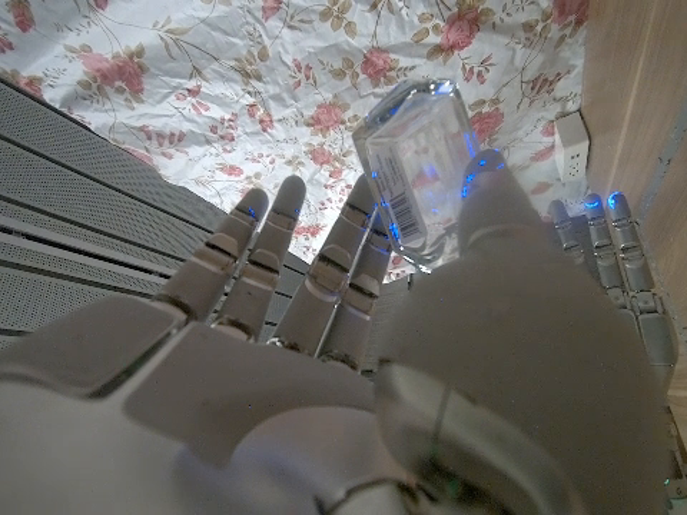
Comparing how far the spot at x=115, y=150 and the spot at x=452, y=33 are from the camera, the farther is the spot at x=115, y=150.
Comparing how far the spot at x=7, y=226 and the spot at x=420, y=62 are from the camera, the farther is the spot at x=7, y=226.
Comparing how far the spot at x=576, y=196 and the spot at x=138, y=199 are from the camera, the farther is the spot at x=138, y=199.
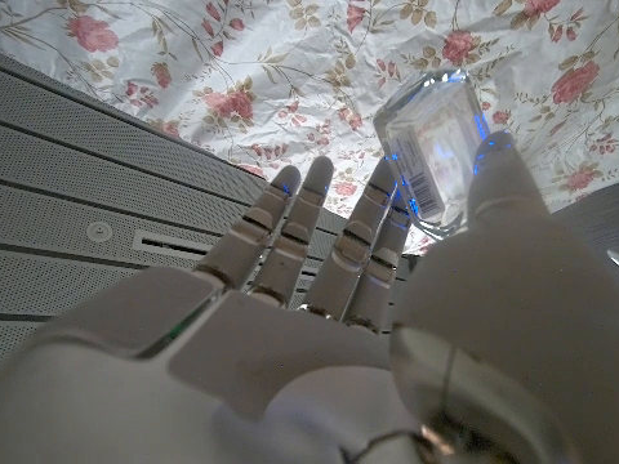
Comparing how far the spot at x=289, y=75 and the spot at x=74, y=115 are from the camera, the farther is the spot at x=74, y=115.
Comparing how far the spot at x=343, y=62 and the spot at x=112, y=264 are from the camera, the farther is the spot at x=112, y=264.
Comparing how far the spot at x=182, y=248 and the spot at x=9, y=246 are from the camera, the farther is the spot at x=182, y=248.
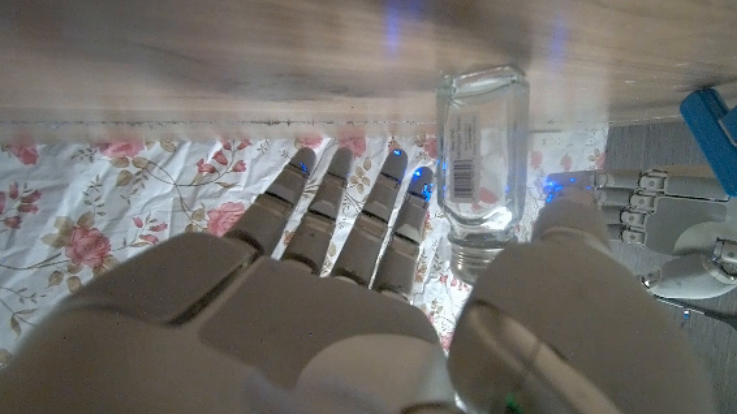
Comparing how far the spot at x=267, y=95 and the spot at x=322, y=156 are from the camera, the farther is the spot at x=322, y=156.
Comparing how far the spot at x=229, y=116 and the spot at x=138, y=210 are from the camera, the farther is the spot at x=138, y=210.
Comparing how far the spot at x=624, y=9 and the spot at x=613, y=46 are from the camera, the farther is the spot at x=613, y=46.
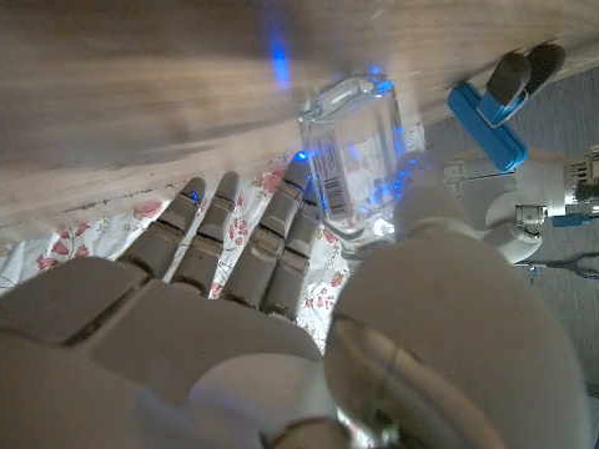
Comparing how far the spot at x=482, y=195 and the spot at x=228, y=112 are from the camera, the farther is the spot at x=482, y=195.
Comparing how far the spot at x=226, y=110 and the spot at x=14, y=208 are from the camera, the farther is the spot at x=14, y=208.
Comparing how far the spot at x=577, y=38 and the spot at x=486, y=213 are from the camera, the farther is the spot at x=486, y=213.
